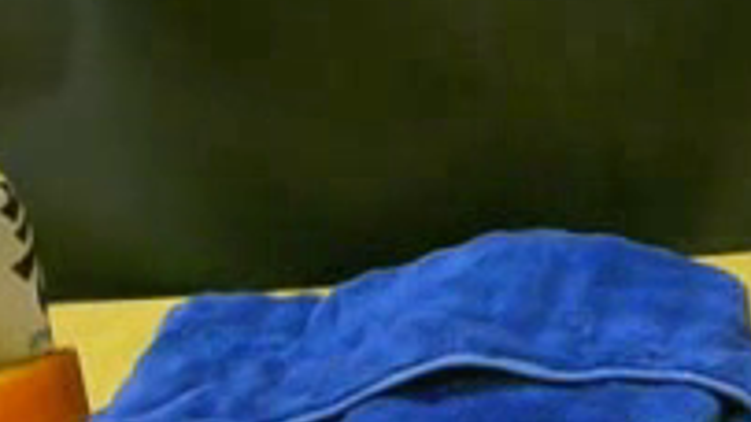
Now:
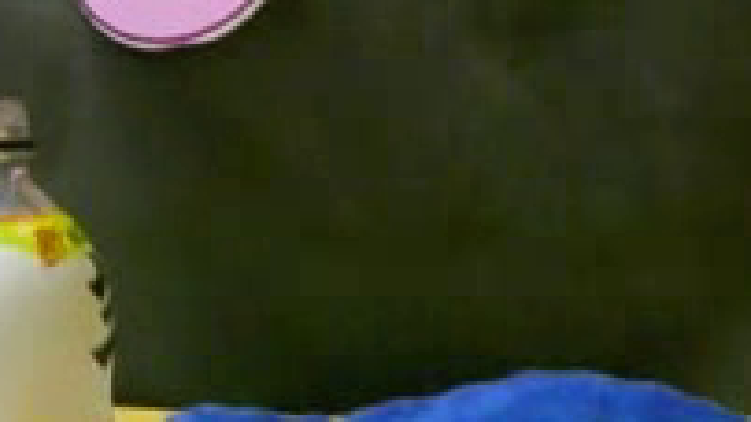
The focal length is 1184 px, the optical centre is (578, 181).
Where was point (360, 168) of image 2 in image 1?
[344, 49]
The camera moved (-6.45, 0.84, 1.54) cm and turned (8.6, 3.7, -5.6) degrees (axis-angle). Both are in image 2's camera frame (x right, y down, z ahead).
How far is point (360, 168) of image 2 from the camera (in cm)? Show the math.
In image 1: (344, 49)
Lens distortion: too large to triangulate
Depth by eye ≈ 79.9 cm
